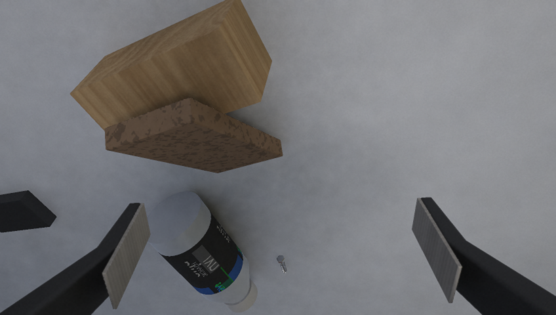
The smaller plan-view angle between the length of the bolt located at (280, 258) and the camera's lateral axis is 79 degrees.
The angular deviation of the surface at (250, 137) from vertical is 0 degrees.
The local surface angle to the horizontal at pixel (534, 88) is 0 degrees.
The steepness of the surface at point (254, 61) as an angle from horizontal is 90 degrees.
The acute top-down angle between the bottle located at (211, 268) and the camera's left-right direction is 68 degrees.
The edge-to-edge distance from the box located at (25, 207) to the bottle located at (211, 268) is 4 inches.
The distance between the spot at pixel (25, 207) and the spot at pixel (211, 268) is 6 inches.
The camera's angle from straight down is 44 degrees.
